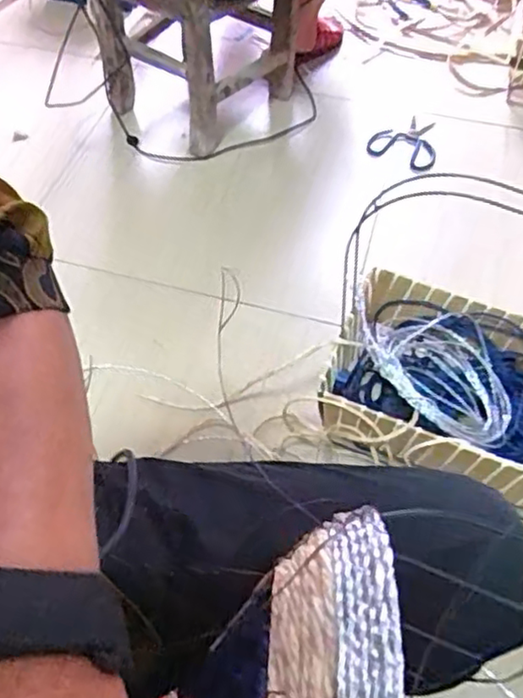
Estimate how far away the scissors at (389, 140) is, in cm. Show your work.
Opposite edges: (365, 149), (434, 149)
Physical span across the line of sight ~ 13.7 cm
Span in the image = 434 - 365 = 69 px
Focal length ~ 660 px
Depth = focal length * physical span / span in the image = 660 * 13.7 / 69 = 131.0 cm
